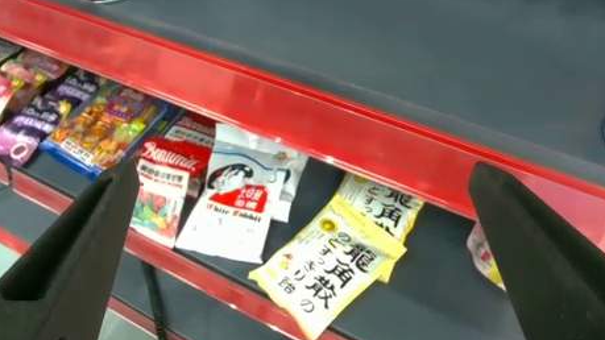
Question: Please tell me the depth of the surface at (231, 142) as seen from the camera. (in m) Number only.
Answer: 0.722

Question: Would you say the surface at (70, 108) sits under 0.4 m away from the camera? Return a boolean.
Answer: False

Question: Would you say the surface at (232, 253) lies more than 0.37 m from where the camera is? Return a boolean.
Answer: True

